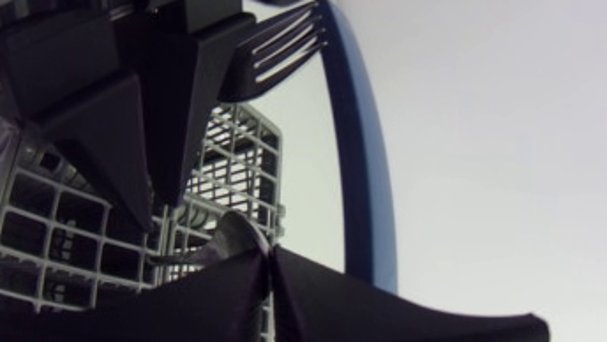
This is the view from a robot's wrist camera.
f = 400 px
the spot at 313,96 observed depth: 0.599 meters
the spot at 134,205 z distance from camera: 0.127 meters
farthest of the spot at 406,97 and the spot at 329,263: The spot at 406,97
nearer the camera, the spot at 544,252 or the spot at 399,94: The spot at 544,252
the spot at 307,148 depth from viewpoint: 0.553 meters
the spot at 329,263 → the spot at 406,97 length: 0.343 meters
